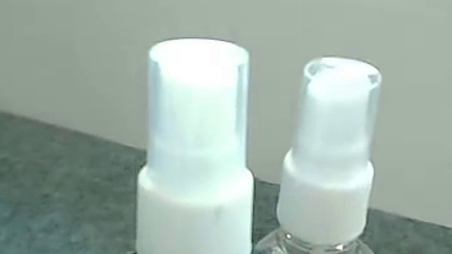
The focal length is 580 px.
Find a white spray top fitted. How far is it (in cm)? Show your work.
Pixel: (326, 164)
Edges: (318, 244), (343, 58)
Size in pixels = √((343 - 318)² + (244 - 58)²) = 188 px
Actual size ≈ 4.5 cm
Distance from the camera = focal length × actual size / size in pixels = 580 × 4.5 / 188 = 13.9 cm
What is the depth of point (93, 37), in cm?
41.9
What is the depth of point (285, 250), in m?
0.14
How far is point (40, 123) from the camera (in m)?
0.47
